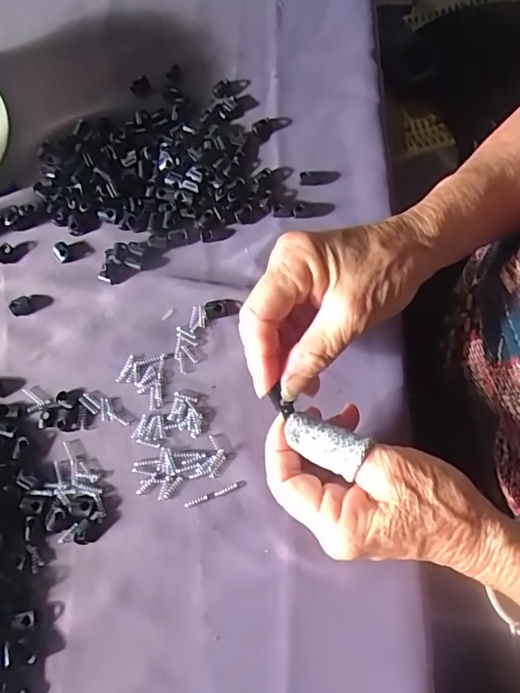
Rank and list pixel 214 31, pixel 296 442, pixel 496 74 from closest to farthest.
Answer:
pixel 296 442
pixel 214 31
pixel 496 74

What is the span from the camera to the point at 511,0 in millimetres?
727

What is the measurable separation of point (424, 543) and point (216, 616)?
0.138m

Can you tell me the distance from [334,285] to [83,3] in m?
0.382

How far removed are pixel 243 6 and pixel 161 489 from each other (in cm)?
39.6

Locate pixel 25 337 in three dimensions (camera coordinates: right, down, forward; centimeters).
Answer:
(-16.6, -0.6, 35.0)

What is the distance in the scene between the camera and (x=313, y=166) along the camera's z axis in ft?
1.244

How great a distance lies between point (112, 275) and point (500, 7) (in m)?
0.732

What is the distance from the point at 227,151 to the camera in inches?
14.85

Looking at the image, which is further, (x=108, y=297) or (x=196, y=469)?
(x=108, y=297)

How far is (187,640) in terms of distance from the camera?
29.2cm

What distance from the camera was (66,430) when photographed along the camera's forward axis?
328mm

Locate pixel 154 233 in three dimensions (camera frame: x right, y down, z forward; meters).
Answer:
(-0.078, -0.084, 0.364)

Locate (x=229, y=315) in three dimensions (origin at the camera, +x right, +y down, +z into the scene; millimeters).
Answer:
(-22, -22, 348)

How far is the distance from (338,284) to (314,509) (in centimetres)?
11.3

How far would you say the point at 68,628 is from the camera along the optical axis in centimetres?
29.7

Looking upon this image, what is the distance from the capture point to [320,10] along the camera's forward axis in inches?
16.10

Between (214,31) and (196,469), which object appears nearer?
(196,469)

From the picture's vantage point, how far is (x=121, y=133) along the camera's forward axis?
0.385 m

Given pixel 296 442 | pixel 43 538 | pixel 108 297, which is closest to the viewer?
pixel 296 442

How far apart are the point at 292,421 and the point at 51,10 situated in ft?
1.430

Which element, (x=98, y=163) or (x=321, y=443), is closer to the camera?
(x=321, y=443)

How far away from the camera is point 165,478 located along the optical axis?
0.318 metres
